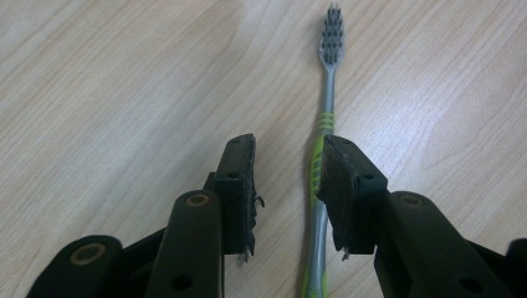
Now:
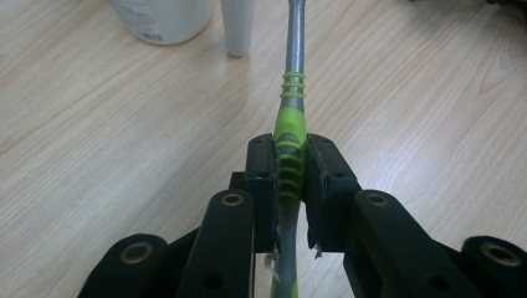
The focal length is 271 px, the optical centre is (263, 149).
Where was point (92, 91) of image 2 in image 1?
[37, 30]
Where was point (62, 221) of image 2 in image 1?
[27, 194]
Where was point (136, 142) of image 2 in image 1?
[100, 94]
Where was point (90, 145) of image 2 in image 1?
[45, 102]
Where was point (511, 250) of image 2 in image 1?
on the gripper
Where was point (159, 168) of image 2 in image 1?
[132, 125]
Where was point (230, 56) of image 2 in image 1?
out of view
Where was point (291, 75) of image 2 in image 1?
moved
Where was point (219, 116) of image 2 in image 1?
[202, 54]
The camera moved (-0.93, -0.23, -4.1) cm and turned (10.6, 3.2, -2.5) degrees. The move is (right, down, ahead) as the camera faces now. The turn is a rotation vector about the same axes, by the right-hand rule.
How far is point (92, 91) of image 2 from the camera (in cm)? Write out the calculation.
In image 1: (37, 30)
Lens distortion: small
Corrected for the turn = (37, 30) rotated by (-10.6, -3.2, 2.5) degrees = (31, 72)
Parallax in x = 31 - 92 = -61 px
Pixels from centre = 31 - 263 = -232 px
Depth = (focal length * move right - pixels from centre * move ahead) / parallax = (271 * (-0.93) - (-232) * (-4.1)) / (-61) = (-252.03 - 951.2) / (-61) = -1203.23 / (-61) = 19.7 cm
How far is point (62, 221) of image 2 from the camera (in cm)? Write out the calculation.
In image 1: (27, 194)
Lens distortion: small
Corrected for the turn = (27, 194) rotated by (-10.6, -3.2, 2.5) degrees = (-17, 240)
Parallax in x = -17 - 62 = -79 px
Pixels from centre = -17 - 263 = -280 px
Depth = (focal length * move right - pixels from centre * move ahead) / parallax = (271 * (-0.93) - (-280) * (-4.1)) / (-79) = (-252.03 - 1148) / (-79) = -1400.03 / (-79) = 17.7 cm
